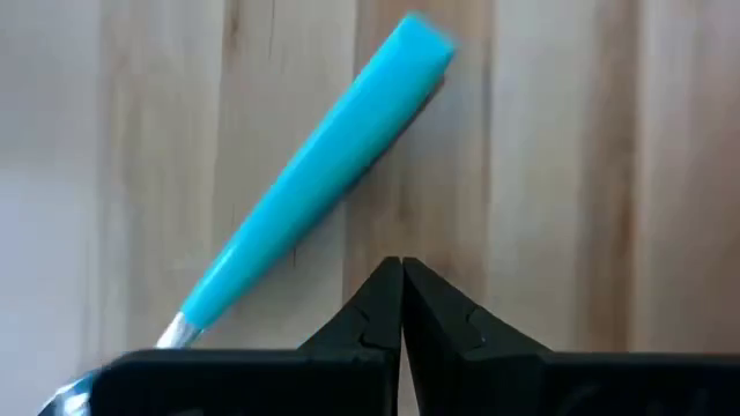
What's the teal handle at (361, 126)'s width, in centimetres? 1.7
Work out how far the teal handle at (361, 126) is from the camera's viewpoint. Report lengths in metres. 0.101
